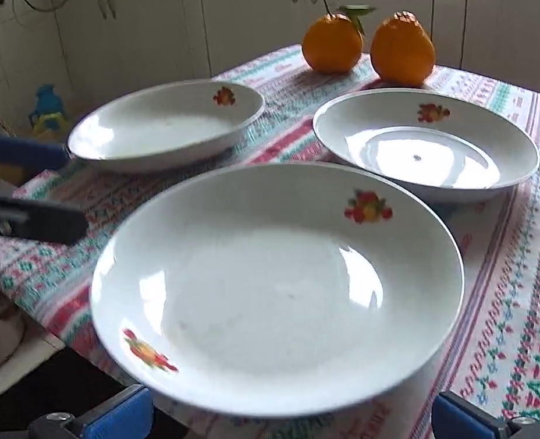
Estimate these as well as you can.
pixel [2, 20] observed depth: 55.8 inches
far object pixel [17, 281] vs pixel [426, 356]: pixel [17, 281]
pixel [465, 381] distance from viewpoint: 6.7 inches
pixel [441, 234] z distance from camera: 8.2 inches
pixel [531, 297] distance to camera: 8.2 inches
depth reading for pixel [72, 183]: 14.1 inches
